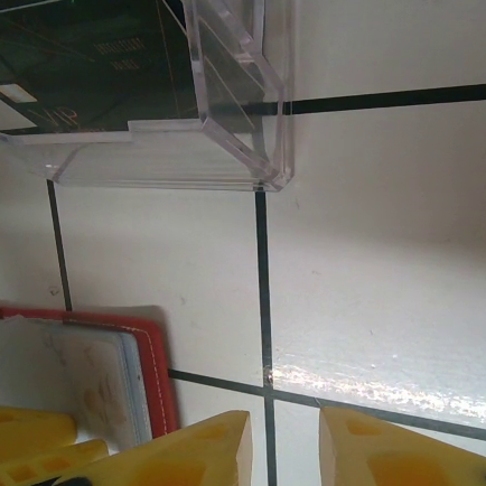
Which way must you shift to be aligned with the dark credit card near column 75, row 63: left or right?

Left, I think.

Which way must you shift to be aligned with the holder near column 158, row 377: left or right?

Left, I think.

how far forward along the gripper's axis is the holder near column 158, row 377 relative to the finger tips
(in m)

About 0.071m along the axis.

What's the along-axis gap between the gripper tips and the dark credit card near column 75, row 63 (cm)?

Around 6.3cm forward.

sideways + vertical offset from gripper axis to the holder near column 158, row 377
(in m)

Move the gripper 0.049m left and 0.046m down.

